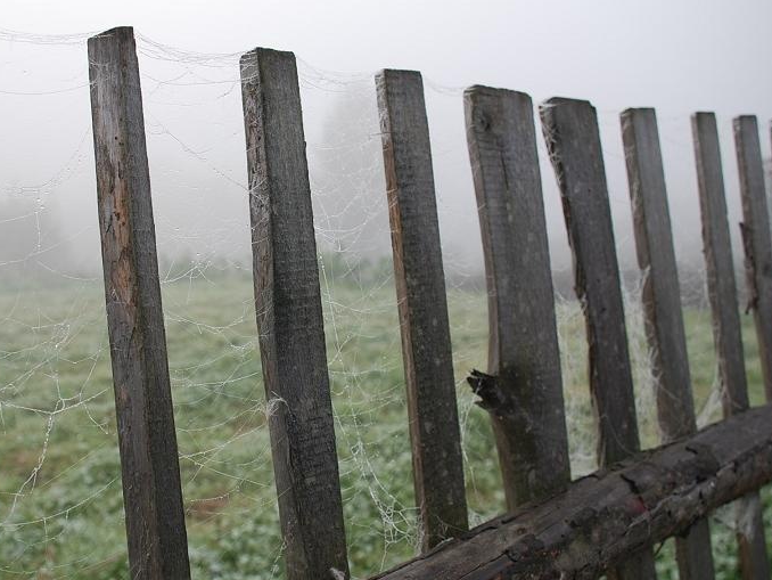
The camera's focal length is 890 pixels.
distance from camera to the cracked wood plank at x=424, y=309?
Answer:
around 105.6 cm
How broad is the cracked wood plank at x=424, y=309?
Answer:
around 5.2 cm
